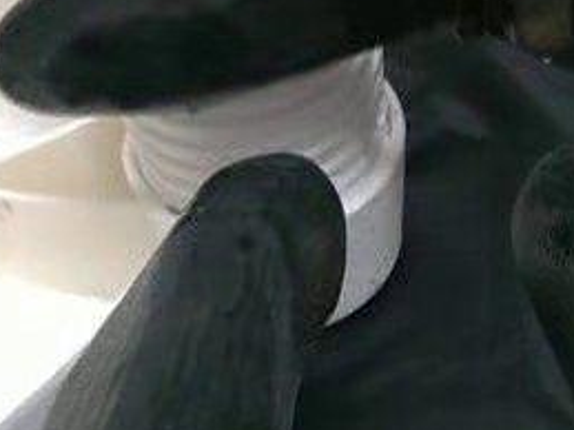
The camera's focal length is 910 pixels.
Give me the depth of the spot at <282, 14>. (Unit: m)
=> 0.114
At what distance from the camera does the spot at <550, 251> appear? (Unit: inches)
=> 3.4
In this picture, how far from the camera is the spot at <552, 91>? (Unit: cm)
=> 25.8
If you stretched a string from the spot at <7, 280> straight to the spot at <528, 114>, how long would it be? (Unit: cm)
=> 14.6
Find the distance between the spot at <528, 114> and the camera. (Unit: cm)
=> 25.4
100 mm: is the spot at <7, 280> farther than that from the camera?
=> Yep
